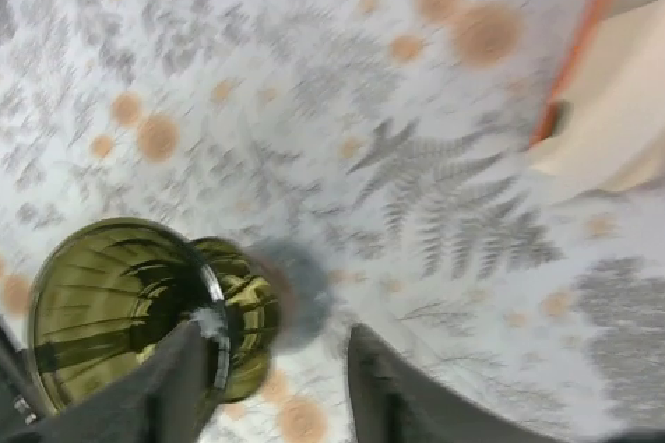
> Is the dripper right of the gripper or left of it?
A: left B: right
A
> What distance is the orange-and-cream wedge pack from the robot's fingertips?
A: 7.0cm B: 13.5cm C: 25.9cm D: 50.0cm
C
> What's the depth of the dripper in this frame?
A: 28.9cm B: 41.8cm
A
